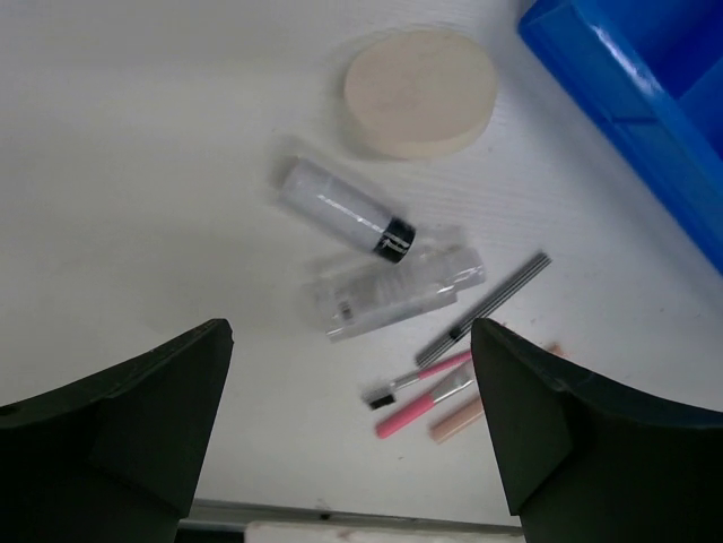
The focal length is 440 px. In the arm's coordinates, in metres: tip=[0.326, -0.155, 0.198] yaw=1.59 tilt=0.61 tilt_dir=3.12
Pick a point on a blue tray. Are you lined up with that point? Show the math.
Blue tray: at (638, 62)
Spot straight below the gripper: (350, 239)
Error right in the image ≈ 0.141 m
Error up in the image ≈ 0.096 m
Image right, in the arm's axes = (cos(yaw), sin(yaw)) = (cos(1.59), sin(1.59)) = (-0.019, 1.000)
Image up, in the arm's axes = (-sin(yaw), cos(yaw)) = (-1.000, -0.019)
Move = error right · image right + error up · image up = 0.141 · (-0.019, 1.000) + 0.096 · (-1.000, -0.019) = (-0.099, 0.139) m
New position = tip + move = (0.326, -0.155) + (-0.099, 0.139) = (0.227, -0.016) m
Length of the move = √((-0.099)² + 0.139²) = 0.171 m
Lined up (within 0.02 m)? 0.171 ≥ 0.02, so no
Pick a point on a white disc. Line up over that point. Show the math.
White disc: at (420, 89)
Spot straight below the gripper: (350, 239)
Error right in the image ≈ 0.042 m
Error up in the image ≈ 0.089 m
Image right, in the arm's axes = (cos(yaw), sin(yaw)) = (cos(1.59), sin(1.59)) = (-0.019, 1.000)
Image up, in the arm's axes = (-sin(yaw), cos(yaw)) = (-1.000, -0.019)
Move = error right · image right + error up · image up = 0.042 · (-0.019, 1.000) + 0.089 · (-1.000, -0.019) = (-0.090, 0.040) m
New position = tip + move = (0.326, -0.155) + (-0.090, 0.040) = (0.236, -0.115) m
Length of the move = √((-0.090)² + 0.040²) = 0.098 m
Already lined up (within 0.02 m)? 0.098 ≥ 0.02, so no
